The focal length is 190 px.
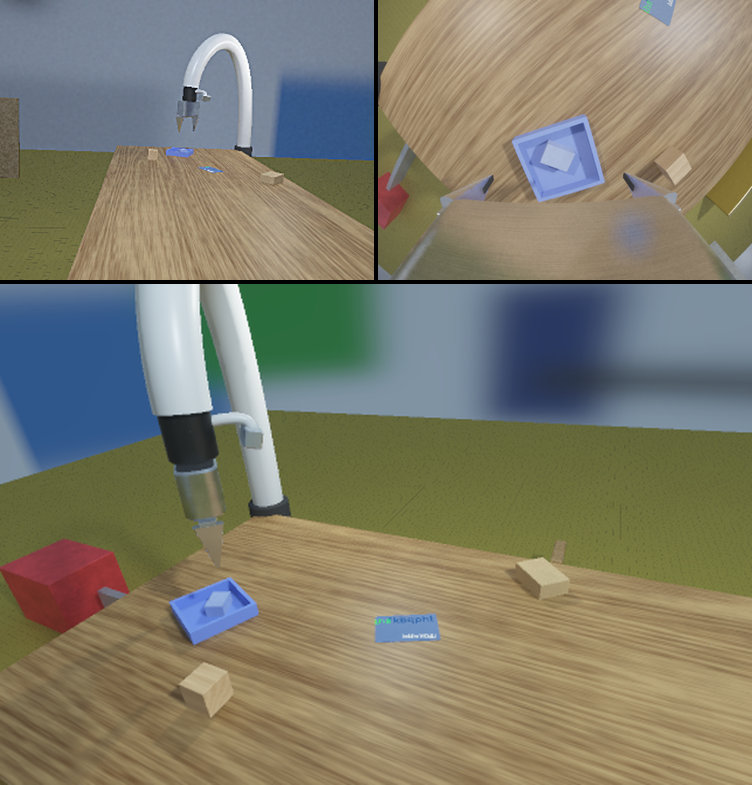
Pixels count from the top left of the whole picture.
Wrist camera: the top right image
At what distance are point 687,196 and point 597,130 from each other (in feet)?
0.769

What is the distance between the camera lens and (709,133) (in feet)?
0.860

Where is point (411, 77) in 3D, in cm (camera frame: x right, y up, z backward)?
(-23.5, 9.5, -20.6)

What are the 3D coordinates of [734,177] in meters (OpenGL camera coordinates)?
(1.491, -0.339, -1.136)

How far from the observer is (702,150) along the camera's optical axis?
10.66 inches

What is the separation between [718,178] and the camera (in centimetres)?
29.5

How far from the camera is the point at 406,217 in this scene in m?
1.224

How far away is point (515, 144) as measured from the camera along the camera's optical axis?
22.6 centimetres

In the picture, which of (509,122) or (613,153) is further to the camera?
(613,153)

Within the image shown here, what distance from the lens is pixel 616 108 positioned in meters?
0.241

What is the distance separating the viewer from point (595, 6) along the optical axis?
0.199 metres

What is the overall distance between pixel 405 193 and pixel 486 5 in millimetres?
1674

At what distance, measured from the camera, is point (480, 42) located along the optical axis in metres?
0.203

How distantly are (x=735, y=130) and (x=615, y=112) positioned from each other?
0.280 m

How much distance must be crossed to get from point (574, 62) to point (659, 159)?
18.7 centimetres

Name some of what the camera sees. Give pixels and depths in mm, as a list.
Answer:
- tray [553, 177]: 262 mm
- block [557, 156]: 232 mm

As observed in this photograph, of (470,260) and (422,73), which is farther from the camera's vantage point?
(422,73)
